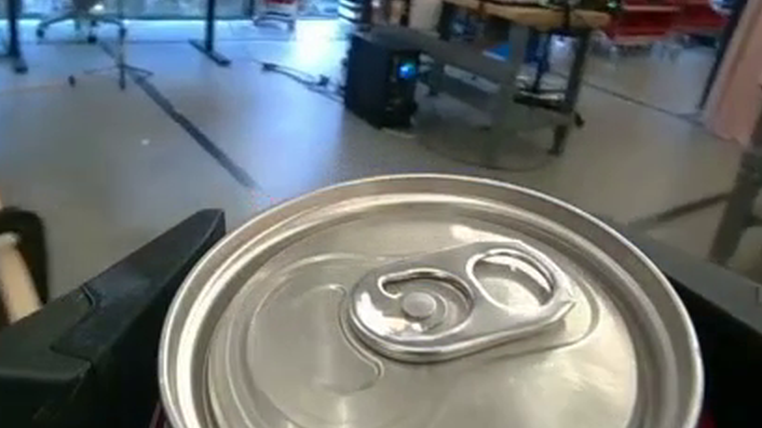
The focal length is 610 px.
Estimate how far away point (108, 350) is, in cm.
6.4
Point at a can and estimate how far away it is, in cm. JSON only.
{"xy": [427, 330], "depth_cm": 6.5}
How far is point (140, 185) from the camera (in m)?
2.59
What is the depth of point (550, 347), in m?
0.07
